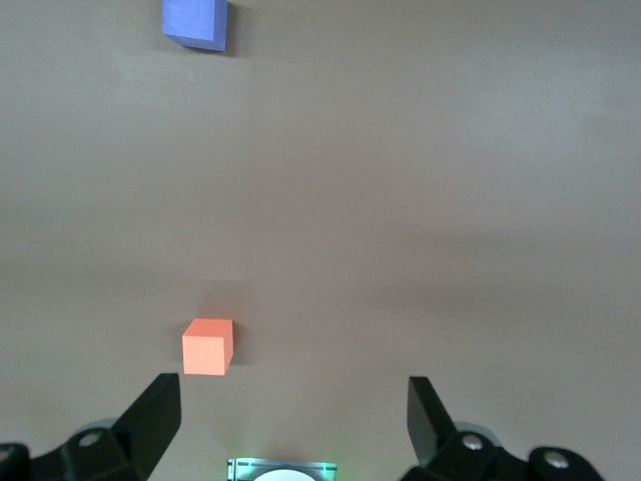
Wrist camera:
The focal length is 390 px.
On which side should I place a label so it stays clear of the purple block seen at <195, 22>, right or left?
Right.

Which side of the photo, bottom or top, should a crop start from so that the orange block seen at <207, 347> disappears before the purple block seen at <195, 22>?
Bottom.

